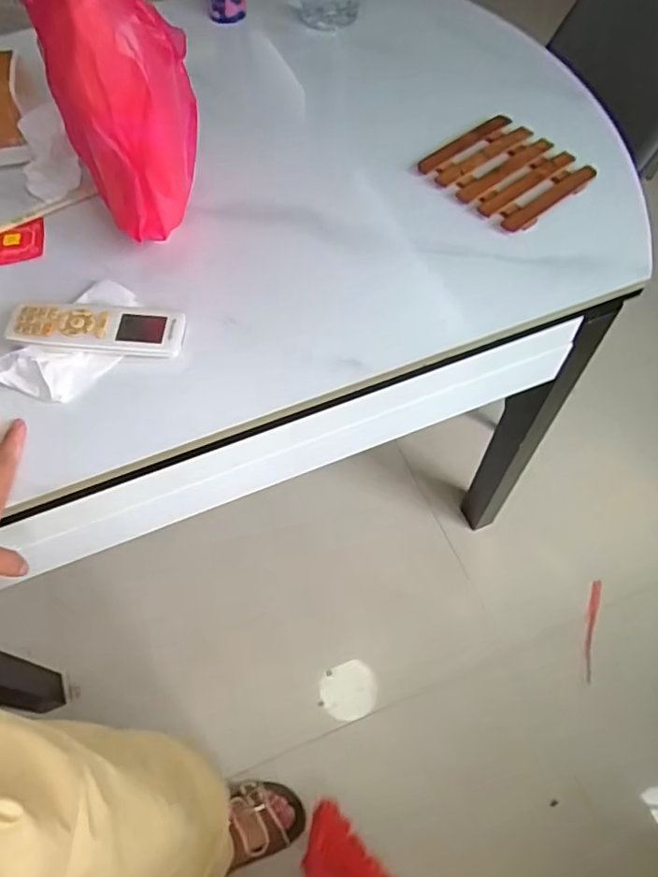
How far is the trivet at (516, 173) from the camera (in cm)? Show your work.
Edge pixels: (416, 166), (596, 173)
Real size ≈ 20.7 cm
Size in the image = √((596 - 416)² + (173 - 166)²) = 180 px
Focal length ≈ 590 px
Distance from the camera = focal length · real size / size in the image = 590 · 20.7 / 180 = 67.8 cm
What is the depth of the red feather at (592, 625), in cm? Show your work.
Edge pixels: (598, 580), (586, 683)
Real size ≈ 20.5 cm
Size in the image = √((598 - 586)² + (683 - 580)²) = 104 px
Distance from the camera = focal length · real size / size in the image = 590 · 20.5 / 104 = 116.3 cm
